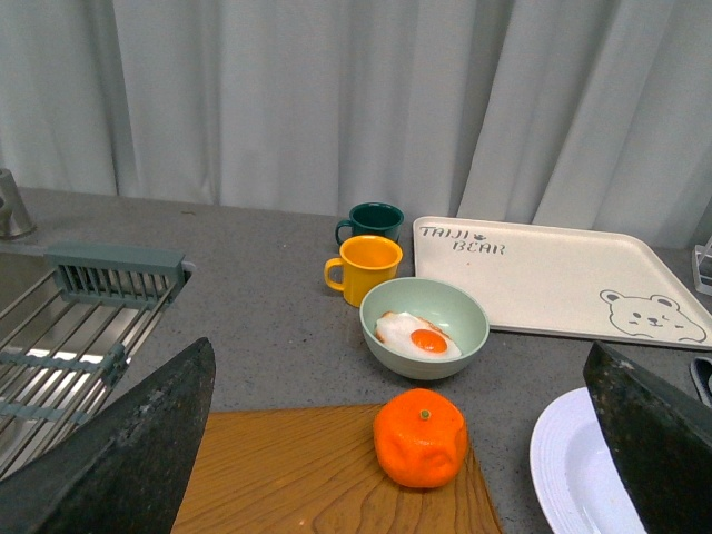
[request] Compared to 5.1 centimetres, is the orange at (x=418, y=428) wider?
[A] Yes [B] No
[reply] A
